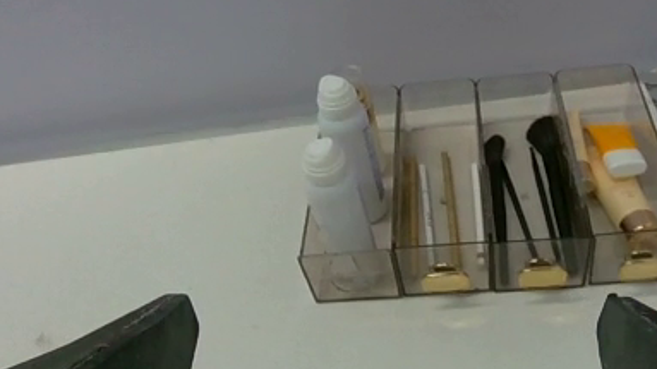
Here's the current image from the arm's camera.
(1) How far do I shift left or right to line up with the white bottle at 342,115? I need it in cm.
Solution: Best guess: 4.4 cm to the left.
(2) tcp to the white bottle at 342,115 along the approach axis, how far
I need it in cm.
Solution: Something like 34.5 cm.
